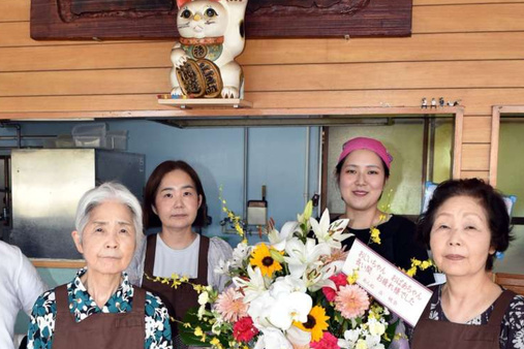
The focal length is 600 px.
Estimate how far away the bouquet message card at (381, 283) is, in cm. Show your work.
Opposite edges: (347, 254), (423, 311)
True size ≈ 26.1 cm
Apparent size = √((423 - 347)² + (311 - 254)²) = 95 px
Distance from the camera = focal length × true size / apparent size = 600 × 26.1 / 95 = 164.8 cm
